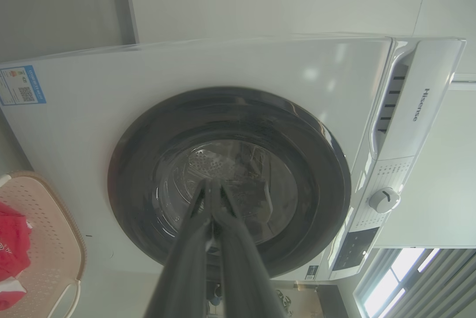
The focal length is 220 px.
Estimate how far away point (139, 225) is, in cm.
46.1
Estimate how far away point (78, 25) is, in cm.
67.0
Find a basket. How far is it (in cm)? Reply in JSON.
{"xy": [20, 188], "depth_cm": 39.0}
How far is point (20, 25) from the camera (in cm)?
47.2
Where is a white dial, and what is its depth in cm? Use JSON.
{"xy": [384, 199], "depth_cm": 43.8}
